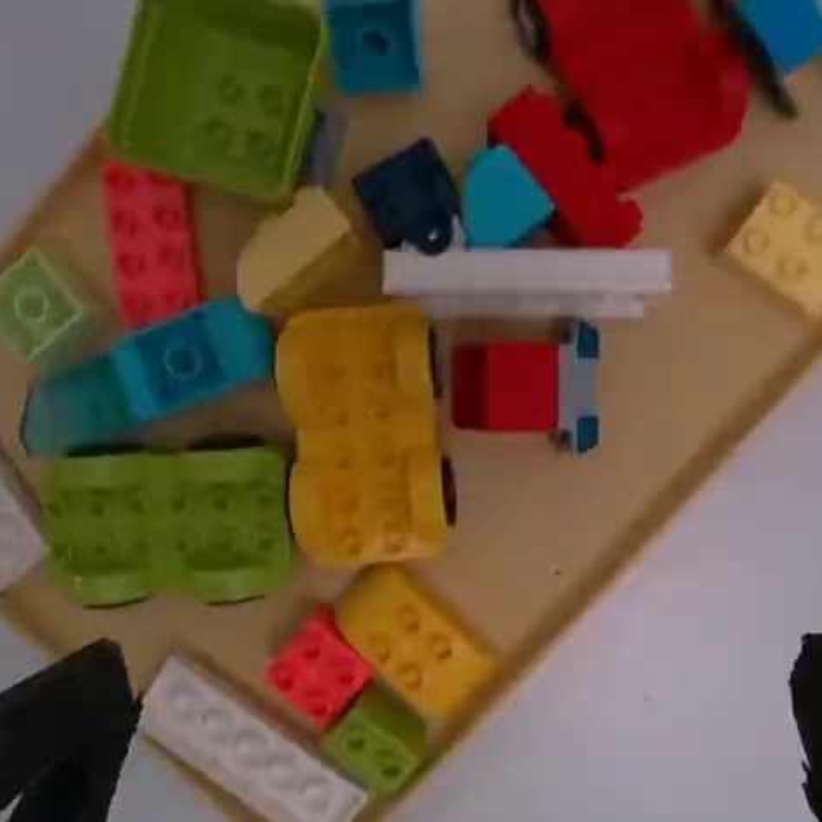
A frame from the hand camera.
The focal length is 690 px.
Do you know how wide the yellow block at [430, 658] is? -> Probably around 3.4 cm.
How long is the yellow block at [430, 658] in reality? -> I'd put the yellow block at [430, 658] at 6.2 cm.
